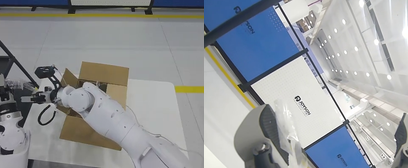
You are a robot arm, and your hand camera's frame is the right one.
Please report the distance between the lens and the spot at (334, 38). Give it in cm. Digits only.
1584.7

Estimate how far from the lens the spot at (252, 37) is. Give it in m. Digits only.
2.263

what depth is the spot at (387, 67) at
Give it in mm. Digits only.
9741

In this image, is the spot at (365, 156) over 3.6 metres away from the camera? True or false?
False.

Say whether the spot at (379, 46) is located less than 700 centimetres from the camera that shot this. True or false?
False.

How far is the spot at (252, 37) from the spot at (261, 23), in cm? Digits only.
22.8

